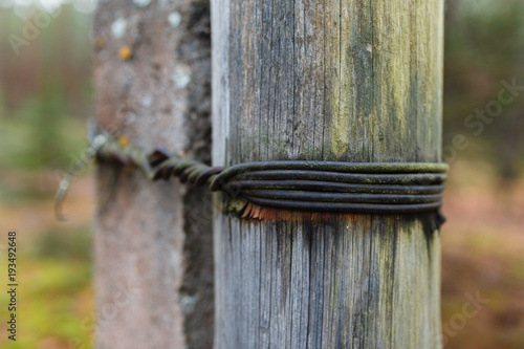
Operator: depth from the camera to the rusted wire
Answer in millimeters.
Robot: ~333mm
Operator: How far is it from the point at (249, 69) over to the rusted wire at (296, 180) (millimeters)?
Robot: ~90mm
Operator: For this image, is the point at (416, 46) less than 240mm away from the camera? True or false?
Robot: False
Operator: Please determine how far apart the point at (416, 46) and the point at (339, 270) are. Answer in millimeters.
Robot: ~171mm
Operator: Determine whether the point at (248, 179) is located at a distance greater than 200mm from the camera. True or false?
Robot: True
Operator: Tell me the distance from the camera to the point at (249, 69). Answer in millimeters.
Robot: ~357mm
